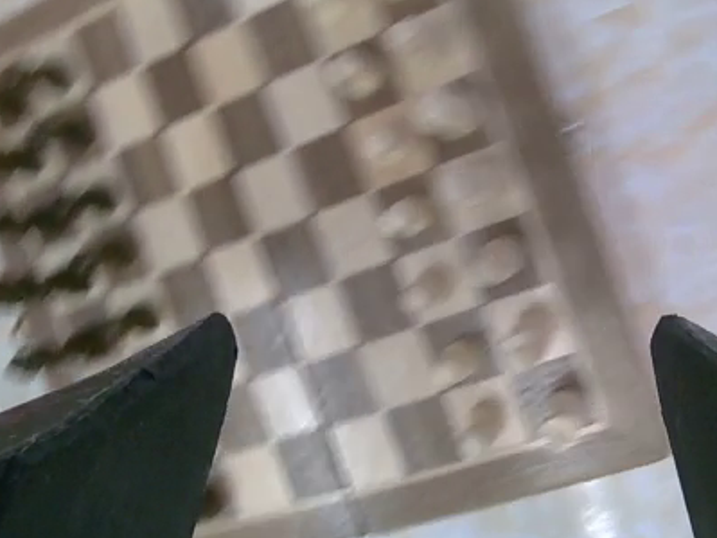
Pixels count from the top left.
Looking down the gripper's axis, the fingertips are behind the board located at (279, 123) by 159 mm.
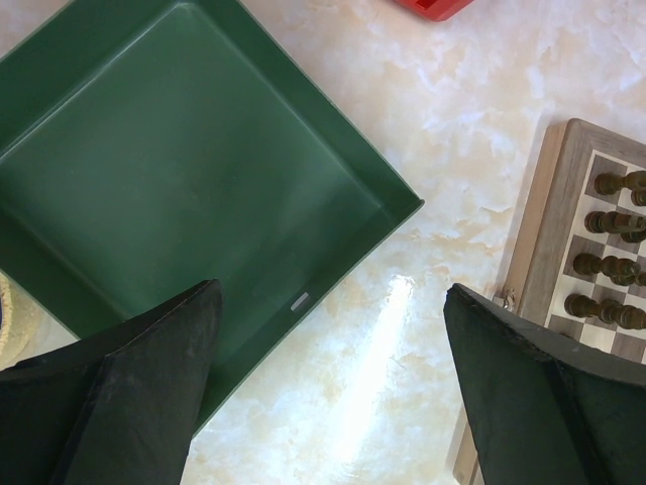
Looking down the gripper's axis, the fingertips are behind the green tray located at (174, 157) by 126 mm.
